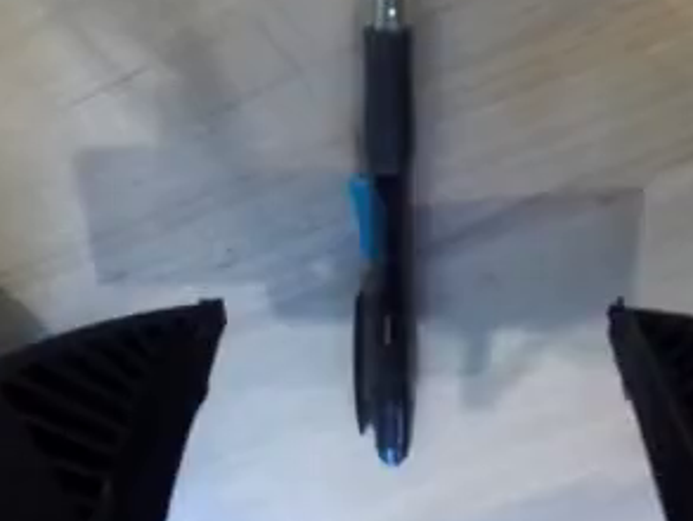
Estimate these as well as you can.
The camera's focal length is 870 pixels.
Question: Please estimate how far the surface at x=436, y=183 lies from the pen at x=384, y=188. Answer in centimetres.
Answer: 1.5

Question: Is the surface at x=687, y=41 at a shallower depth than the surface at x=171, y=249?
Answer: yes

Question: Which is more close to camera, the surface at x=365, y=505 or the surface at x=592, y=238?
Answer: surface at x=592, y=238

